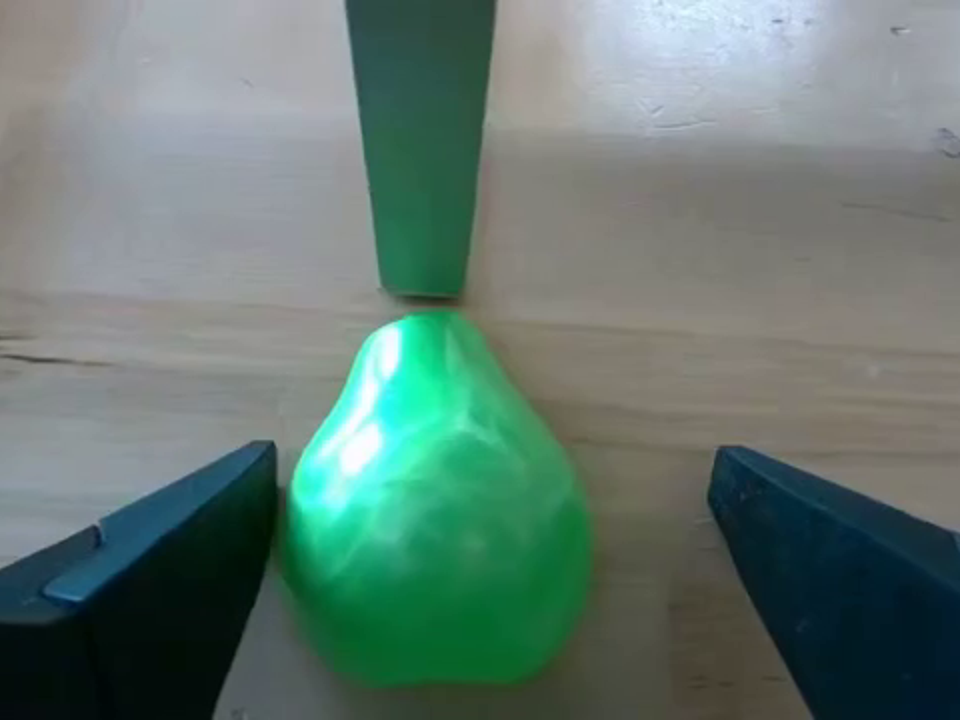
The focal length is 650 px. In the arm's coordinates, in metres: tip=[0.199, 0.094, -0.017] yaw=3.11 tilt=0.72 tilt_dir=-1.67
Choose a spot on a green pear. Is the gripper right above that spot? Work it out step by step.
Green pear: at (431, 503)
Spot straight below the gripper: (494, 478)
Error right in the image ≈ -0.012 m
Error up in the image ≈ -0.008 m
Image right, in the arm's axes = (cos(yaw), sin(yaw)) = (cos(3.11), sin(3.11)) = (-1.000, 0.032)
Image up, in the arm's axes = (-sin(yaw), cos(yaw)) = (-0.032, -1.000)
Move = error right * image right + error up * image up = -0.012 * (-1.000, 0.032) + (-0.008) * (-0.032, -1.000) = (0.012, 0.008) m
New position = tip + move = (0.199, 0.094) + (0.012, 0.008) = (0.211, 0.102) m
Distance to move = sqrt(0.012^2 + 0.008^2) = 0.014 m
Lined up (within 0.02 m)? 0.014 < 0.02, so yes
